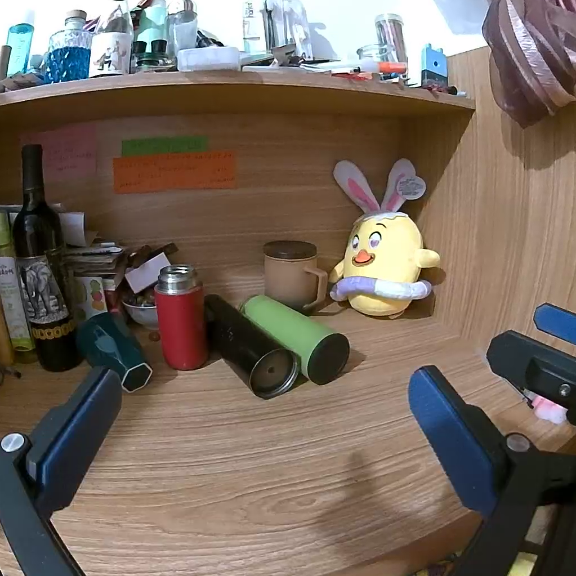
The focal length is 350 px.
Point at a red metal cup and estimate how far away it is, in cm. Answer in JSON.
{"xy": [179, 291], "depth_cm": 40.0}
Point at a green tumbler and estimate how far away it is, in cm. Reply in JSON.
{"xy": [323, 349], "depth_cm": 38.6}
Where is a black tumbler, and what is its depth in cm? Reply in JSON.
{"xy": [267, 367], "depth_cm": 37.2}
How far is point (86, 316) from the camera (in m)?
0.470
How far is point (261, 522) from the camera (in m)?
0.215
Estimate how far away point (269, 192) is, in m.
0.602
